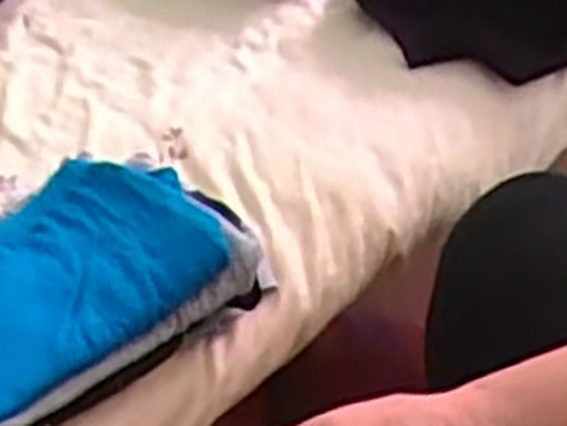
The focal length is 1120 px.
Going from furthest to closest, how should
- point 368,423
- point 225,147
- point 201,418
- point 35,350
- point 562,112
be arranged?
point 562,112 → point 225,147 → point 201,418 → point 35,350 → point 368,423

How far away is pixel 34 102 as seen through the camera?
2.796ft

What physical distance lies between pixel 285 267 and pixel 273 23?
0.991 ft

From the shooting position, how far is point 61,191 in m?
0.662

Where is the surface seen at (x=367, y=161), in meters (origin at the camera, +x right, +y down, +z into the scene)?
(0.056, -0.034, 0.752)

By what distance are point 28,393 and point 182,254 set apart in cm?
11.0

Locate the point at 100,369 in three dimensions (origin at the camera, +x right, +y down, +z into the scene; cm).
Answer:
(-9.6, 8.2, 57.8)

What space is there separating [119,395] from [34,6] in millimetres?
448

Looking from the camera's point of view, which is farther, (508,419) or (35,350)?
(35,350)

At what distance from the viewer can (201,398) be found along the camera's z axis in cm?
64.4

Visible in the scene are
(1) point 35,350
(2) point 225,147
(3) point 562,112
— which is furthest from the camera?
(3) point 562,112

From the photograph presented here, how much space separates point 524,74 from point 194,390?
0.376 m

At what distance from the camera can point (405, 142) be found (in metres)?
0.770

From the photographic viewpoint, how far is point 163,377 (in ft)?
2.044

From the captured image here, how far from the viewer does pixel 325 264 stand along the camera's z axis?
0.701 m

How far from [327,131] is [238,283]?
0.607ft

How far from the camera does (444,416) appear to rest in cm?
45.6

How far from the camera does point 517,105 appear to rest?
82.2 centimetres

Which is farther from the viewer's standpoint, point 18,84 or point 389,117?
point 18,84

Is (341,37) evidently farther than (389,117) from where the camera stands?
Yes

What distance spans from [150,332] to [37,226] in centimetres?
10.1

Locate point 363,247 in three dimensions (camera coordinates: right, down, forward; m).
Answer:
(0.052, 0.022, 0.725)

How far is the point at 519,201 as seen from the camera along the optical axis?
733mm
